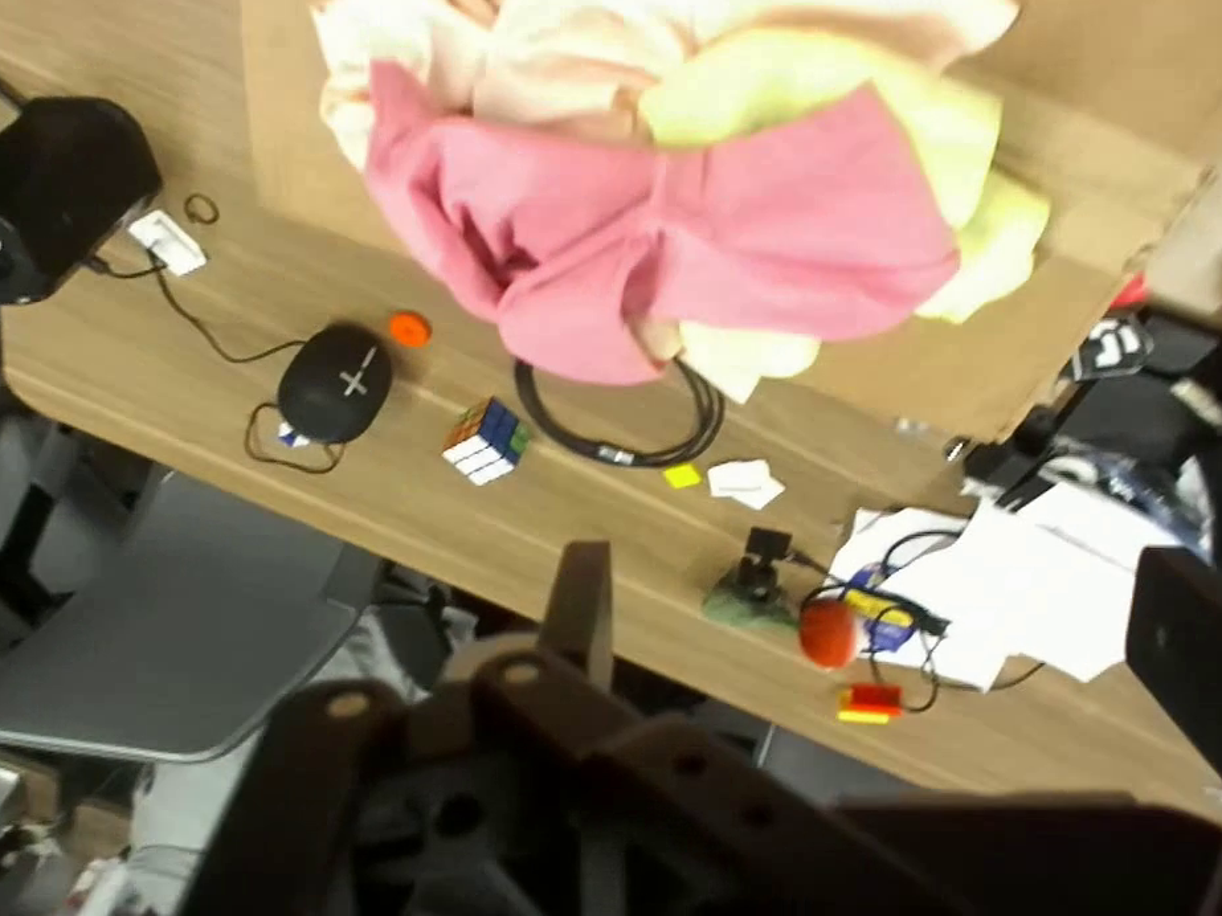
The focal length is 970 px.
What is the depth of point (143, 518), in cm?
159.3
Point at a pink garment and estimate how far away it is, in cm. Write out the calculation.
Position in the image: (772, 232)
Edge pixels: (386, 216), (957, 246)
Span in the image = sqrt((957 - 386)**2 + (246 - 216)**2) = 572 px
Real span ~ 25.6 cm
Depth = focal length * real span / span in the image = 970 * 25.6 / 572 = 43.4 cm
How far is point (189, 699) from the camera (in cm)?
126.3
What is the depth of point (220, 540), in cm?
155.1
